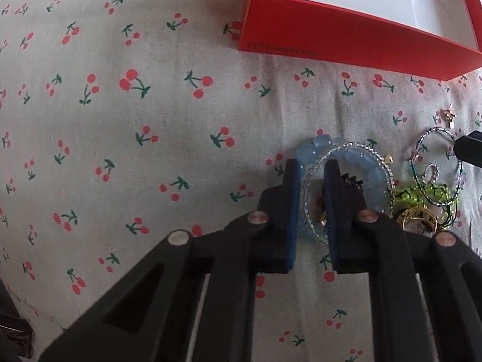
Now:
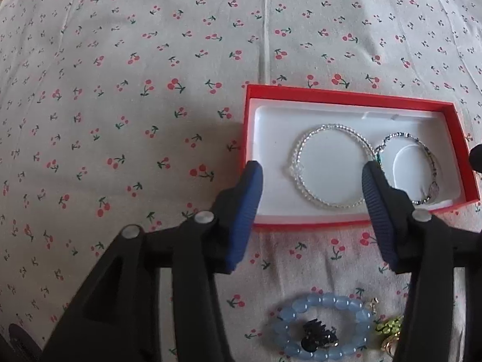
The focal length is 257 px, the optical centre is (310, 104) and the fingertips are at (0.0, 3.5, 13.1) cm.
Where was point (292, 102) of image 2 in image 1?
out of view
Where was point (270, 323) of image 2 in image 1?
[265, 176]
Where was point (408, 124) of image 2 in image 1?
out of view
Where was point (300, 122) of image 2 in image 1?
out of view
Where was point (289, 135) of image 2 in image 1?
out of view
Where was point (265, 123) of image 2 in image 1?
out of view
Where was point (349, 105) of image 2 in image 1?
out of view
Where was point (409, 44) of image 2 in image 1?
out of view
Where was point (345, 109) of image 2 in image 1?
out of view
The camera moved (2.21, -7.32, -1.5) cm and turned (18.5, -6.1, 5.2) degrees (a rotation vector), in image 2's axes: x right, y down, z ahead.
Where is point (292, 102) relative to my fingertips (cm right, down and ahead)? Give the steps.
Match in image 1: out of view, so can't triangulate
Estimated depth ≈ 18.3 cm
Right of the camera = (x - centre x) · depth / focal length = (292 - 310) · 18.3 / 257 = -1.3 cm
Down from the camera = (y - centre y) · depth / focal length = (102 - 104) · 18.3 / 257 = -0.1 cm
From the fingertips = (right, down, depth) - fingertips = (-1.3, -0.1, 18.3) - (0.0, 3.5, 13.1) = (-1.3, -3.6, 5.2) cm
Is that point where the fingertips would close? no
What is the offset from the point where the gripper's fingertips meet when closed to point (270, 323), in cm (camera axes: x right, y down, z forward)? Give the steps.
Match in image 1: (265, 176)
Lens distortion: too large to triangulate
Estimated depth ≈ 12.7 cm
Right of the camera ≈ -2.8 cm
Down from the camera ≈ 15.1 cm
From the fingertips = (right, down, depth) - fingertips = (-2.8, 15.1, 12.7) - (0.0, 3.5, 13.1) = (-2.8, 11.6, -0.4) cm
Is that point where the fingertips would close? no
